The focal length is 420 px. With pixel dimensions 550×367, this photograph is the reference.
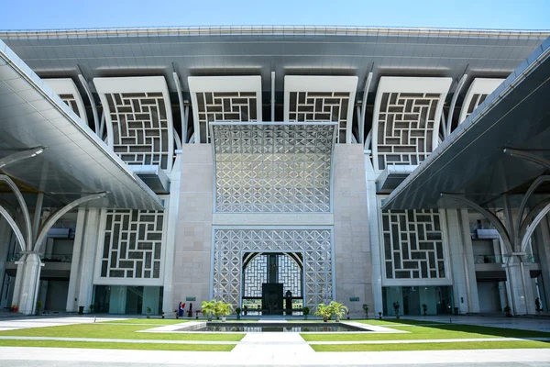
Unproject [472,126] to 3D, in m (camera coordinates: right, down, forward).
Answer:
(9.22, -2.67, 19.81)

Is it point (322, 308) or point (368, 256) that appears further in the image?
point (368, 256)

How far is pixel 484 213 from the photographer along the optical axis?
110 feet

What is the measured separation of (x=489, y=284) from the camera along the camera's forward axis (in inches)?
1860

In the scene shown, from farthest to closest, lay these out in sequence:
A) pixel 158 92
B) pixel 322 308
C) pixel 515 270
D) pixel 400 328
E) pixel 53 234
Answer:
pixel 53 234 → pixel 158 92 → pixel 515 270 → pixel 322 308 → pixel 400 328

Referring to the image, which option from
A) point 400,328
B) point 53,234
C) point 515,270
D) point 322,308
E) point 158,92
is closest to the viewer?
point 400,328

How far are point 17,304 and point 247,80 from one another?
2400cm

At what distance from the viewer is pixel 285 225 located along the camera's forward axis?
115 feet

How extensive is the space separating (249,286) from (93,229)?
20.6 meters

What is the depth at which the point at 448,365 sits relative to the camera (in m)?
8.60

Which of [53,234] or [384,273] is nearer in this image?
[384,273]

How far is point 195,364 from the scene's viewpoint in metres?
8.80

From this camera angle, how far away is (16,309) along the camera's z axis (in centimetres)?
2997

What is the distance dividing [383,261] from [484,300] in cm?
1877

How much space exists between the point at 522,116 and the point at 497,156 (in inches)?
222

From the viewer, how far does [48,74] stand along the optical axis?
36.8 meters

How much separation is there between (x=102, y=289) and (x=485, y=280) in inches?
1505

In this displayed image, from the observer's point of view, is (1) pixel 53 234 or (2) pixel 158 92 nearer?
(2) pixel 158 92

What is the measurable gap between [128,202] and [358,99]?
22.1 m

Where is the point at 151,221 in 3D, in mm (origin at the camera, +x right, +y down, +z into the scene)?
(-10893, 3361, 37500)

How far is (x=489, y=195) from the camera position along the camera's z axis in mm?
32844

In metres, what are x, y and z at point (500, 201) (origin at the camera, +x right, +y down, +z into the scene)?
(18.11, 1.44, 34.16)

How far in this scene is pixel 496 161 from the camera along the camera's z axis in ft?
80.4
